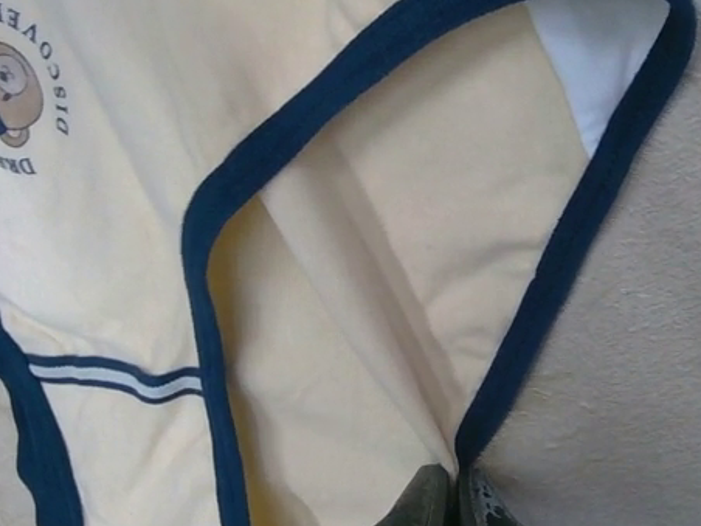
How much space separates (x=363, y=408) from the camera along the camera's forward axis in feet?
0.508

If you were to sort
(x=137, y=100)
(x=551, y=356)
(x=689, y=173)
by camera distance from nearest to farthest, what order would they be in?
(x=689, y=173)
(x=551, y=356)
(x=137, y=100)

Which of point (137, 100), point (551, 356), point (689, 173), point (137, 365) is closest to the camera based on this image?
point (689, 173)

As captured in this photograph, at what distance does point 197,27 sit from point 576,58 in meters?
0.078

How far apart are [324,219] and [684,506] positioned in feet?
0.312

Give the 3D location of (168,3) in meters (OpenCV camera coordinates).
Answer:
(-0.036, -0.052, 0.149)

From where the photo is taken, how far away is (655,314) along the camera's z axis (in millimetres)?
120

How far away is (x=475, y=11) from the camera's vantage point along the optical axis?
11.8 centimetres

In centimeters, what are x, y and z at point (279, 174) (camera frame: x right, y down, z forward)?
(-1.4, -1.8, 14.4)

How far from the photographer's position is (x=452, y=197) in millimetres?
132

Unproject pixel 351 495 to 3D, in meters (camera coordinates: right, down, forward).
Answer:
(0.000, 0.057, 0.164)

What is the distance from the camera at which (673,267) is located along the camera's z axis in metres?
0.117

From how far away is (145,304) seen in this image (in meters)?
0.176

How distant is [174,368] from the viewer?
0.178 m

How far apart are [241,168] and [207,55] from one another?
0.024m

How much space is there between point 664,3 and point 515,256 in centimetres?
5.1

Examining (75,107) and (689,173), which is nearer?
(689,173)

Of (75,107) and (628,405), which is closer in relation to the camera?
(628,405)

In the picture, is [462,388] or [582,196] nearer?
[582,196]

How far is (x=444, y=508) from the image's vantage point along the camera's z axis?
10.9 cm

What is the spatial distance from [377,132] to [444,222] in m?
0.022

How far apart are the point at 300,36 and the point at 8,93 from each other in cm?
8.0

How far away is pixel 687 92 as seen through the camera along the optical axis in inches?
4.30
